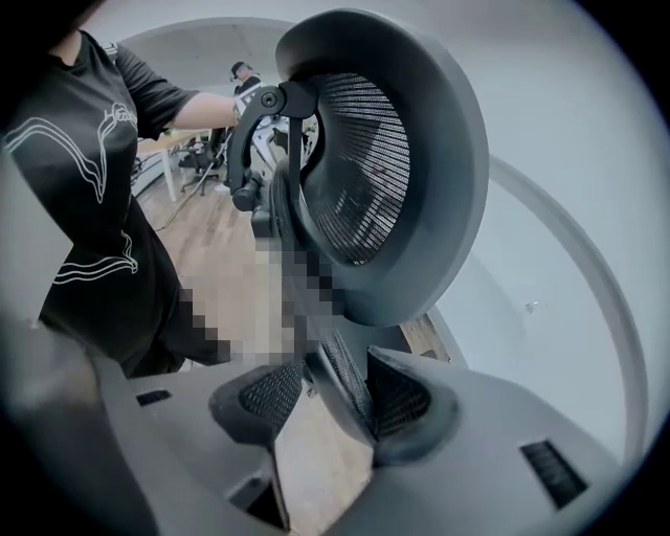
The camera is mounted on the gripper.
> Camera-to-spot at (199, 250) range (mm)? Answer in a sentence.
It's 1150 millimeters away.
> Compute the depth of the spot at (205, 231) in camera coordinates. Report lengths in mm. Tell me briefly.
About 1298 millimeters.
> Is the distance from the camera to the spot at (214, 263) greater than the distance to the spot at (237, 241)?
no
